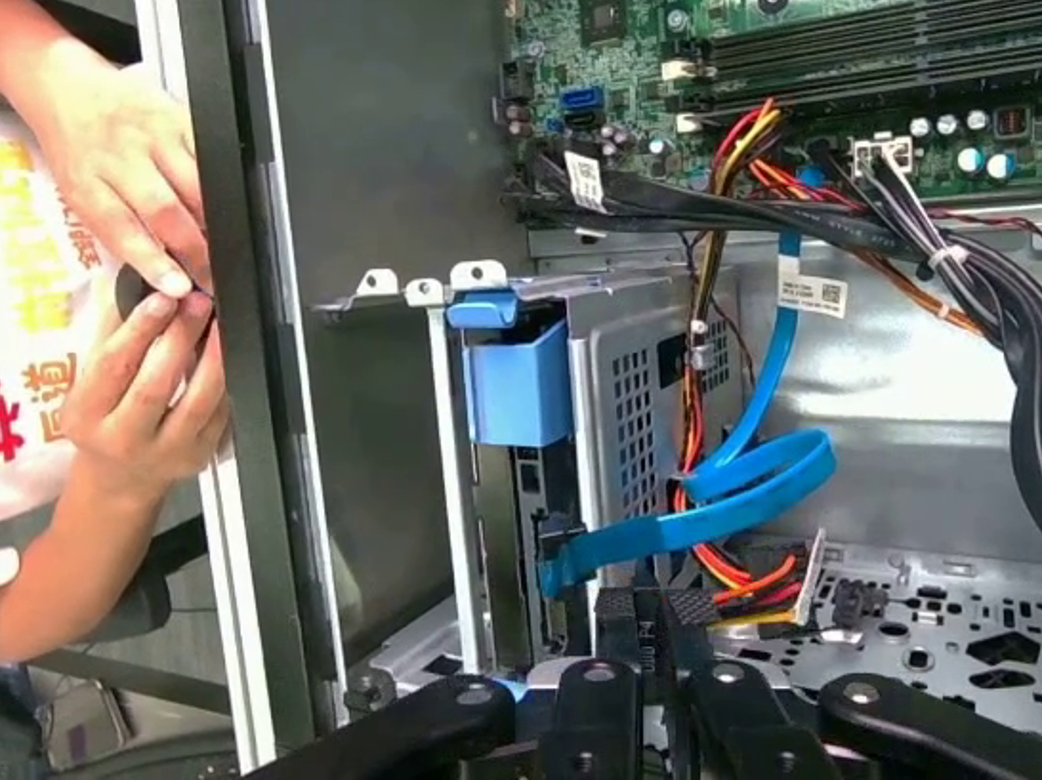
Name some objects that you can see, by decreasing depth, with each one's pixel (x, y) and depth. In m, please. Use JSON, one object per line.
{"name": "blue flat cable", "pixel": [766, 481], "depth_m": 0.216}
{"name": "perforated metal bracket", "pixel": [378, 287], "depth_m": 0.206}
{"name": "perforated metal bracket", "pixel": [420, 292], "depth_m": 0.200}
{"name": "blue plastic latch", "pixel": [520, 395], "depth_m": 0.191}
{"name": "perforated metal bracket", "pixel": [483, 273], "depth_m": 0.191}
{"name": "blue plastic latch", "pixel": [489, 309], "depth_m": 0.185}

